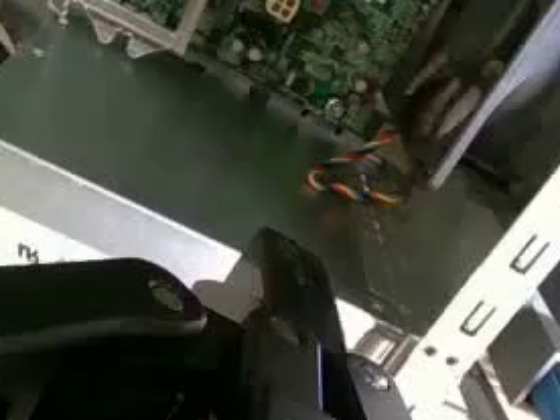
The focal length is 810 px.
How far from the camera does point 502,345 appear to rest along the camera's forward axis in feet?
1.356

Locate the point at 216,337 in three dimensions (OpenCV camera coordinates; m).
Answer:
(-0.009, 0.019, 0.117)

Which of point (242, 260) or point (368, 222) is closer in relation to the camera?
point (242, 260)

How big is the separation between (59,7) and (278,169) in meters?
0.103

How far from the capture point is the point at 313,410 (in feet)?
0.319

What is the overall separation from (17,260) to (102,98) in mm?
69

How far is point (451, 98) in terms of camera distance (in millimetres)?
231

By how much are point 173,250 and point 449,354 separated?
0.267 ft

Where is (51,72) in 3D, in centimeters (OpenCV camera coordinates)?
(-7.4, -4.4, 26.4)

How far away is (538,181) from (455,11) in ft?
0.285

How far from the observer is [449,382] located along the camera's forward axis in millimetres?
225

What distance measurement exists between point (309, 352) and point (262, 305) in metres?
0.013

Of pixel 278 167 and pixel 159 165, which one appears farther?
pixel 278 167

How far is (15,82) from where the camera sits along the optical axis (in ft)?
0.801

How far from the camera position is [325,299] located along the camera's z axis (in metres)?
0.141

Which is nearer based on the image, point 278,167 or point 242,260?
point 242,260

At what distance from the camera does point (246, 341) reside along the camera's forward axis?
0.113 meters

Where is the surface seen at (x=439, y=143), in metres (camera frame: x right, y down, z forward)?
(0.043, -0.018, 0.222)

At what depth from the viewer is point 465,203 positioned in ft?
0.785

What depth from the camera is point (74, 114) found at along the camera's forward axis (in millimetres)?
246

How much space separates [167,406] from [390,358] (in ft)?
0.436

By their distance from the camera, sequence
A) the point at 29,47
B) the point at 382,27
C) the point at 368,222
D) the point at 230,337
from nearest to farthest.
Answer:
the point at 230,337, the point at 29,47, the point at 368,222, the point at 382,27

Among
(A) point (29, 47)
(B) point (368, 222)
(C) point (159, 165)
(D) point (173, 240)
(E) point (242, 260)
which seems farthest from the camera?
(B) point (368, 222)
